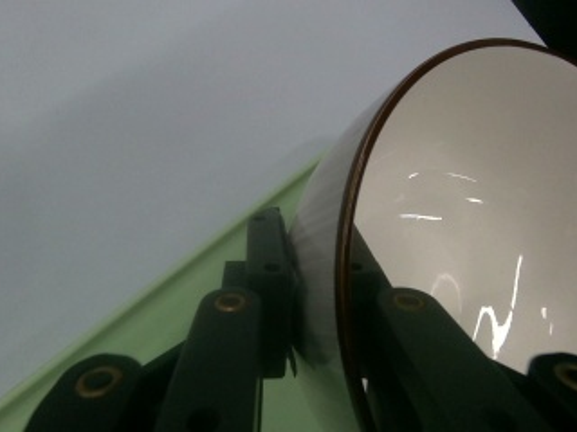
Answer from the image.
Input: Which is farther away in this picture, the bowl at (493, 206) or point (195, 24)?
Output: point (195, 24)
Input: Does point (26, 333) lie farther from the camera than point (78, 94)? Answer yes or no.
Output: no
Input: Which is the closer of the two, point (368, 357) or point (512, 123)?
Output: point (368, 357)
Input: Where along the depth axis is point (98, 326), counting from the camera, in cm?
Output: 14.1
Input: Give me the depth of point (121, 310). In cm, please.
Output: 14.4
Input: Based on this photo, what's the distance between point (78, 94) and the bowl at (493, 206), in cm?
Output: 17.0
